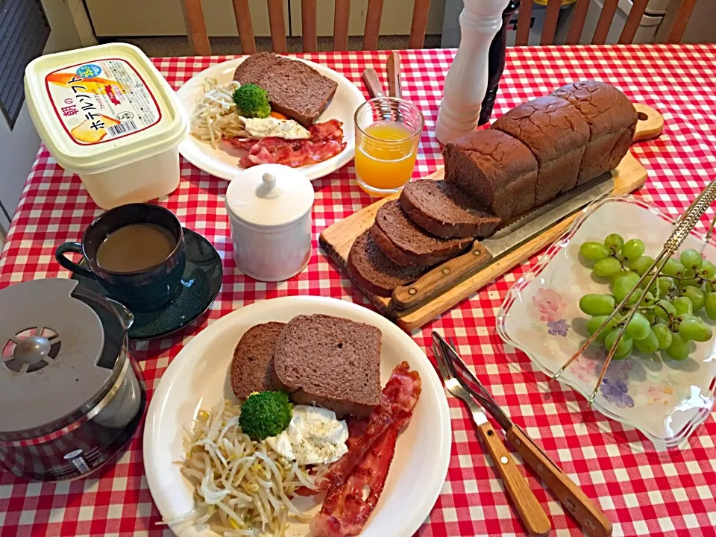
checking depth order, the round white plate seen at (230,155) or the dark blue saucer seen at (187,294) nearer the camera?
The dark blue saucer is closest.
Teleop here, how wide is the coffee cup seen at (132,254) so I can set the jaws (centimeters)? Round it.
Best guess: 9 centimeters.
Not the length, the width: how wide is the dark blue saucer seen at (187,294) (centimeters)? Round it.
Somewhere near 12 centimeters.
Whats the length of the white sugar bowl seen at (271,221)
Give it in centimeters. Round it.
I'd put the white sugar bowl seen at (271,221) at 11 centimeters.
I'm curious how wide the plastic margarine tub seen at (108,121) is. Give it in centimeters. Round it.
It's about 14 centimeters across.
